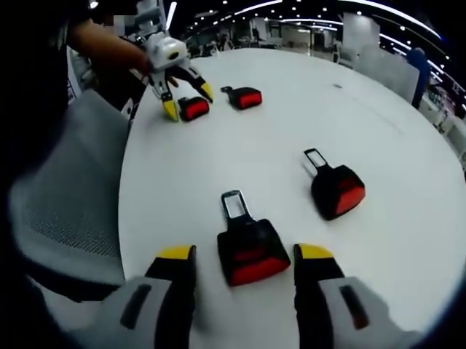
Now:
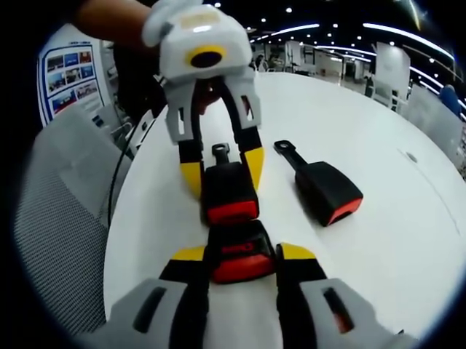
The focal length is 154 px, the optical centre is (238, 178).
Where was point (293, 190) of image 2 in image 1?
[227, 102]
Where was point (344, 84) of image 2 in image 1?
[313, 54]
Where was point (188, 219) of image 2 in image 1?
[174, 123]
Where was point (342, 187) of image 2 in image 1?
[248, 90]
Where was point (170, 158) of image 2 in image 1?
[160, 109]
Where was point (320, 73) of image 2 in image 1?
[288, 45]
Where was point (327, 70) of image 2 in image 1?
[294, 41]
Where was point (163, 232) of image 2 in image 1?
[161, 131]
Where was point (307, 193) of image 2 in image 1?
[232, 98]
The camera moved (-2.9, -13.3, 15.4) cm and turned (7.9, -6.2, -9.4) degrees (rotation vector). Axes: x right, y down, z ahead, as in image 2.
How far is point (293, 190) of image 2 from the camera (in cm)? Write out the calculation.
Match in image 1: (227, 102)
Lens distortion: too large to triangulate
Depth by eye ~ 16.9 cm
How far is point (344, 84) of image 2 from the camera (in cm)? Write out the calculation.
Match in image 1: (313, 54)
Lens distortion: too large to triangulate
Depth by eye ~ 350.3 cm
